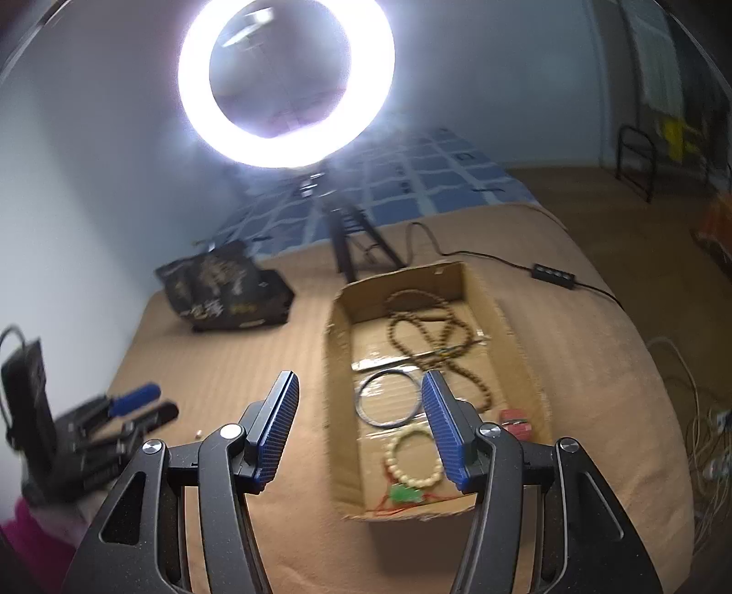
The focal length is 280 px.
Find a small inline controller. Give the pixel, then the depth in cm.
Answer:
(551, 275), 32.4 cm

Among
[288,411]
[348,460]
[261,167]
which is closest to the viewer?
[288,411]

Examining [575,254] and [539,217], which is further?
[539,217]

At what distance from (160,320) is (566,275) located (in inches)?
32.02

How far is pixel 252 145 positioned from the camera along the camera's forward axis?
0.286 m

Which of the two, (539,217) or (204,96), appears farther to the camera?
(539,217)

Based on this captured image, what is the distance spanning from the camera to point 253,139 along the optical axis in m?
0.280

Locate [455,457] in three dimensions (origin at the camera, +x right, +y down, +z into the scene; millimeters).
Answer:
(28, 45, 71)

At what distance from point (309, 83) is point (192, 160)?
2.868 ft

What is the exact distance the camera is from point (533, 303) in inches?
12.46

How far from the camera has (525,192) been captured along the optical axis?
53.5 centimetres

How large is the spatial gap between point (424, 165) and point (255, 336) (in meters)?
0.740

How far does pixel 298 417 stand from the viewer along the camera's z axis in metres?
0.301

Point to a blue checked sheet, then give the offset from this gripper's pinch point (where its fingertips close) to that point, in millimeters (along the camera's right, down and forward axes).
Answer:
(439,182), offset (211, -360, 553)

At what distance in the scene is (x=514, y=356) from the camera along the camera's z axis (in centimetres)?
22.7

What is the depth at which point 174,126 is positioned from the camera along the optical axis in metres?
0.697

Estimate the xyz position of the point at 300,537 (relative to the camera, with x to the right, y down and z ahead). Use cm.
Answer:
(-5.7, 22.4, 19.7)

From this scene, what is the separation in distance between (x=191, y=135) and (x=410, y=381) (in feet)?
3.685

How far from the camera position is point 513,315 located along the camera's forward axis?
31.4 cm
